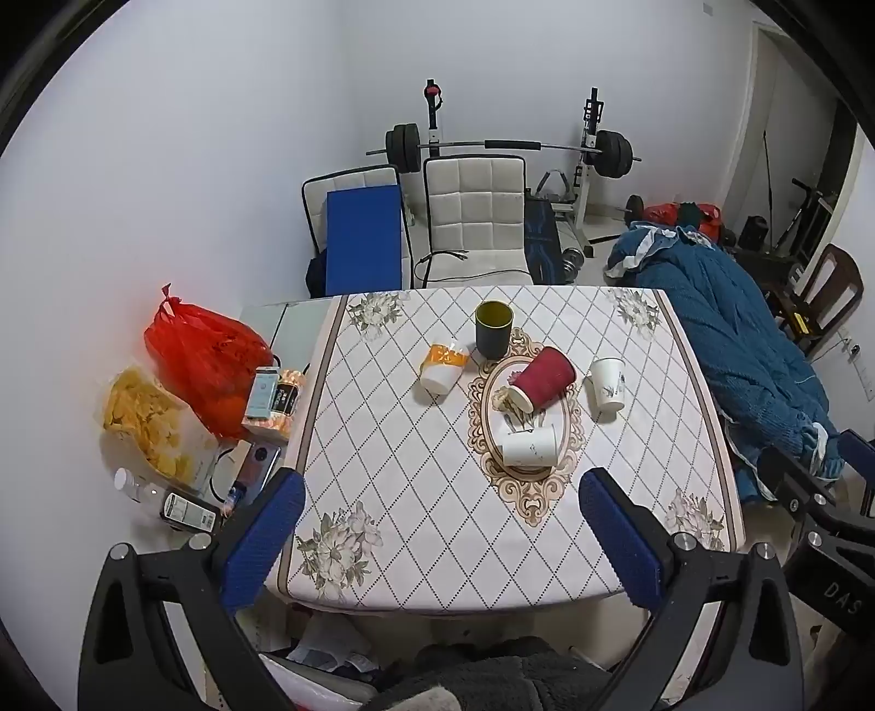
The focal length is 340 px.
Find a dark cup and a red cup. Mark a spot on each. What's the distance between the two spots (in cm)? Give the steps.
Dark cup: pixel (493, 317), depth ≈ 63.9 cm
Red cup: pixel (548, 373), depth ≈ 57.6 cm
Offset in the image plane ≈ 14.0 cm
Depth offset = 63.9 - 57.6 = 6.3 cm
Total distance = sqrt(offset in the image plane^2 + depth offset^2) = sqrt(14.0^2 + 6.3^2) = 15.4 cm
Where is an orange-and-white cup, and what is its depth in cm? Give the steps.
Location: (442, 366)
Opposite edges: (429, 391), (455, 340)
Size in the image = sqrt((455 - 429)^2 + (391 - 340)^2) = 57 px
True size ≈ 10.6 cm
Distance from the camera = focal length * true size / size in the image = 340 * 10.6 / 57 = 63.2 cm
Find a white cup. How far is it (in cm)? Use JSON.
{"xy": [606, 371], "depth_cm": 57.6}
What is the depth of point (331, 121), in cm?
127.7
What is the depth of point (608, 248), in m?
2.07
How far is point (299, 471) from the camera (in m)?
0.58
